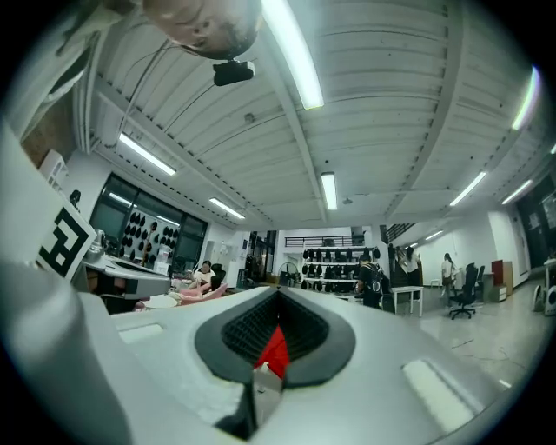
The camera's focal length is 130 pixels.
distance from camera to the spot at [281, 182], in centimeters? 268.8 centimeters
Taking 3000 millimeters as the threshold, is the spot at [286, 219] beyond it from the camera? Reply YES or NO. YES
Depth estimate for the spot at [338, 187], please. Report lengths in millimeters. 2594 millimeters
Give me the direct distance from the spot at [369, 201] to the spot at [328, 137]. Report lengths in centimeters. 218.6 centimeters
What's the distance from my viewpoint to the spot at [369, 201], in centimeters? 290.2 centimeters
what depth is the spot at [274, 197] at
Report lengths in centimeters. 330.1 centimeters
